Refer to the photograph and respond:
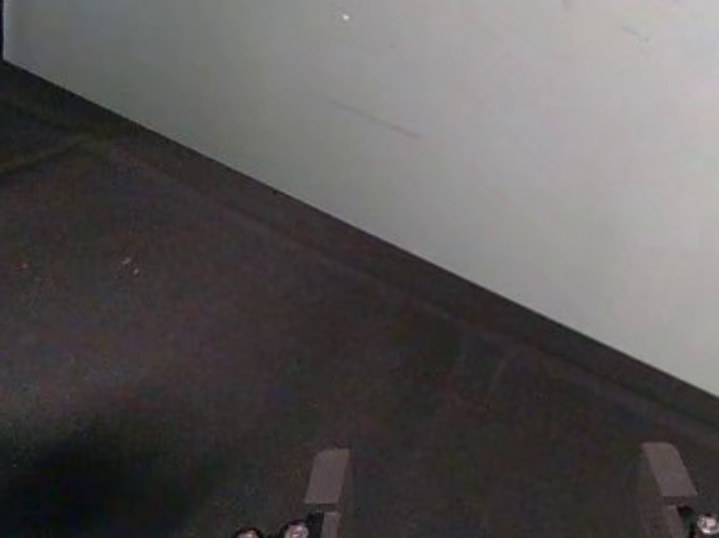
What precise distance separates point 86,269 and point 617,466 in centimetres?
27.3

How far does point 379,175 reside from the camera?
77.7cm

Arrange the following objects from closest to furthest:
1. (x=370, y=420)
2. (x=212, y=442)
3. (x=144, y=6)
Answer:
(x=212, y=442) < (x=370, y=420) < (x=144, y=6)

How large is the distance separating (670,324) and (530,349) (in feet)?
1.267

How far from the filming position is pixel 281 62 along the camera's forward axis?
2.519 ft

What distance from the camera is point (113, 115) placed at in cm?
48.8

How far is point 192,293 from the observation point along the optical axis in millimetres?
369

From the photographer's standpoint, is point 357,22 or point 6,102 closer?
point 6,102

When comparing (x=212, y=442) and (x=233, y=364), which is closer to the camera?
(x=212, y=442)

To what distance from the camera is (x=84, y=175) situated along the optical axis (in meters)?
0.425

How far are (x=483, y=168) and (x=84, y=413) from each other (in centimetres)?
51.0

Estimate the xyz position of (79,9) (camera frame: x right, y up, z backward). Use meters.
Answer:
(-0.325, 0.303, -0.851)

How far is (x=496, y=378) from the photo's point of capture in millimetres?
372

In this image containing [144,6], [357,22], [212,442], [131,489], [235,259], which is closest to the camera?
[131,489]

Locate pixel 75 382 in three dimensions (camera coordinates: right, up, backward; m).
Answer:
(-0.113, -0.045, -0.308)

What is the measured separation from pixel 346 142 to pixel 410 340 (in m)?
0.434

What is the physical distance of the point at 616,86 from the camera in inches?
24.83

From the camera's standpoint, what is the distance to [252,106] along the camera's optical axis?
2.646 feet

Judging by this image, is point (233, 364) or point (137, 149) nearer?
point (233, 364)

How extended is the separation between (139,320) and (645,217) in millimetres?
506

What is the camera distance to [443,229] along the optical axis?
0.773 m

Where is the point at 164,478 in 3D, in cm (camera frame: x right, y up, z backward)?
(-7.1, -7.7, -28.2)

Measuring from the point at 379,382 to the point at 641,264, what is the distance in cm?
44.3
